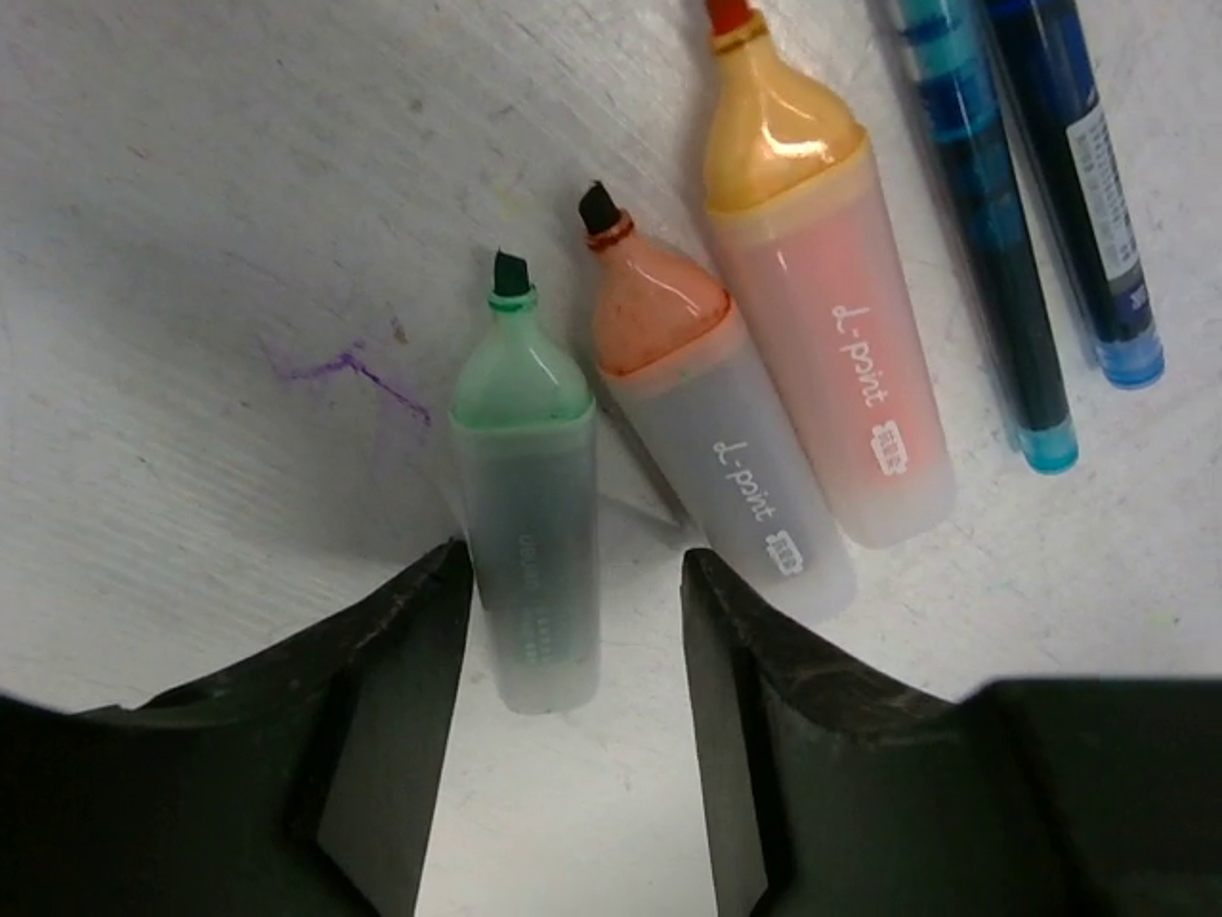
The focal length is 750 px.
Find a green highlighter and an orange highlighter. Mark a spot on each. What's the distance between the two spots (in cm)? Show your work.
Green highlighter: pixel (524, 400), depth ≈ 11.5 cm
Orange highlighter: pixel (680, 363), depth ≈ 11.4 cm
Gap in the image plane ≈ 2.4 cm
Depth gap = 11.5 − 11.4 = 0.1 cm
Total distance = √(gap in the image plane² + depth gap²) = √(2.4² + 0.1²) = 2.4 cm
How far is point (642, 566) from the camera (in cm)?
15.9
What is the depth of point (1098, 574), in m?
0.183
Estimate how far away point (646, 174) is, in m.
0.108
